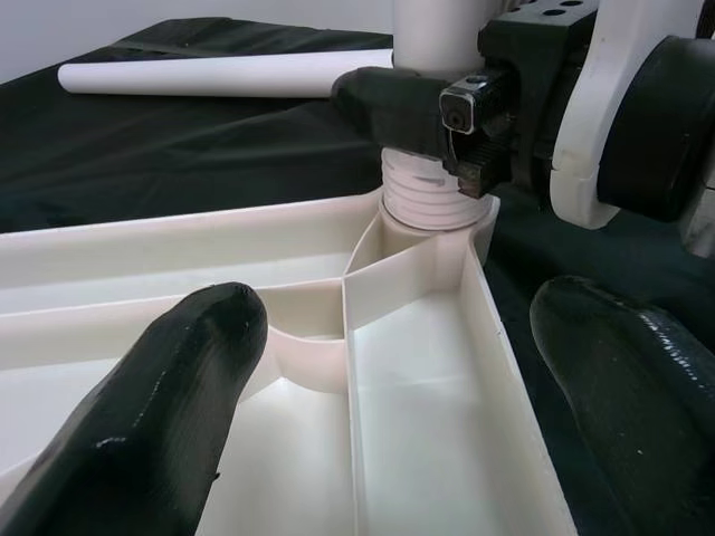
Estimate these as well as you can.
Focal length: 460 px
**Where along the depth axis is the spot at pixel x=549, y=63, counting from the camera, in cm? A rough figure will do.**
11 cm.

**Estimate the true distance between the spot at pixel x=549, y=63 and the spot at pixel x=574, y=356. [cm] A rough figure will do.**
7 cm.

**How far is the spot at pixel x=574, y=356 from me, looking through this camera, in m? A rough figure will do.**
0.09 m.

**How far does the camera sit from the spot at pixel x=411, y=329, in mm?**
202 mm.

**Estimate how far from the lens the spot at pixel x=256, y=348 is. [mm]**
95 mm.

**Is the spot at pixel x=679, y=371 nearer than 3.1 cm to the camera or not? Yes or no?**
No.

